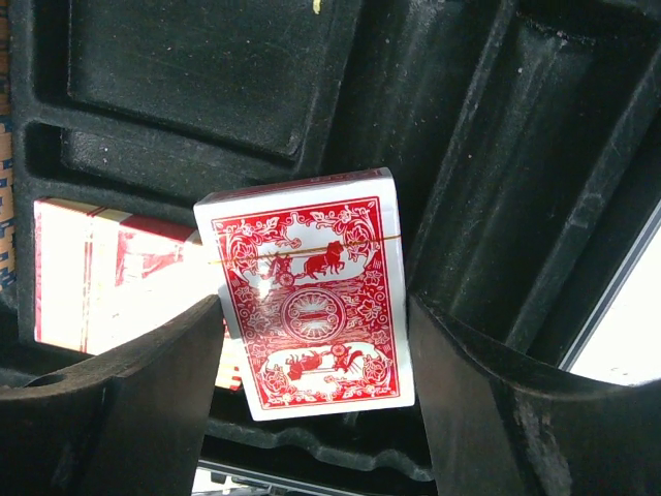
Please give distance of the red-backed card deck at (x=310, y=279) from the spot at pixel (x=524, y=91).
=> 104 mm
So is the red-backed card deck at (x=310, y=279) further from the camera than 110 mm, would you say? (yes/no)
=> yes
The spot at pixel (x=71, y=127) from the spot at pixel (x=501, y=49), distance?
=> 150 mm
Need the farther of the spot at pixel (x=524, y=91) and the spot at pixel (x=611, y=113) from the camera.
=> the spot at pixel (x=524, y=91)
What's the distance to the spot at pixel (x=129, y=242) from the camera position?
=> 154 mm
